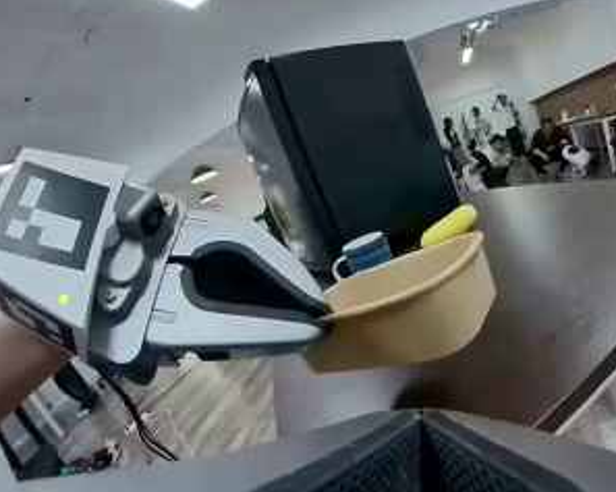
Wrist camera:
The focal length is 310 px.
From this vantage point, how far off is point x=488, y=372? [cm] A rough figure will do. Answer in JSON. Answer: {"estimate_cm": 24}
Which is closer: point x=428, y=200, point x=355, y=9? Answer in JSON. Answer: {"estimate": "point x=428, y=200"}
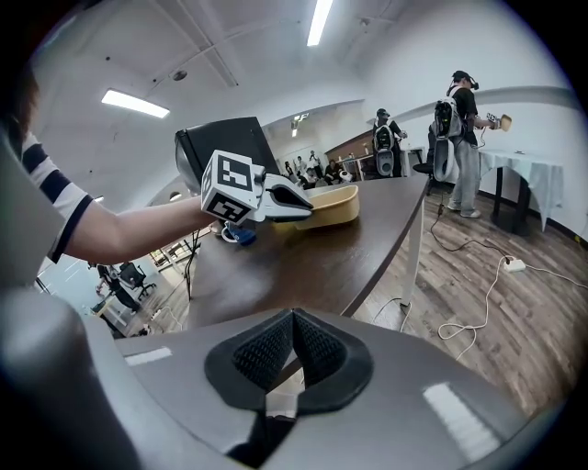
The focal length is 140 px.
From this vantage point, how far off is point x=225, y=128? [cm] A rough figure will do. Answer in JSON. Answer: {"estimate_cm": 50}
Which is closer: point x=398, y=285, point x=199, y=321? Answer in JSON. Answer: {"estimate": "point x=199, y=321"}
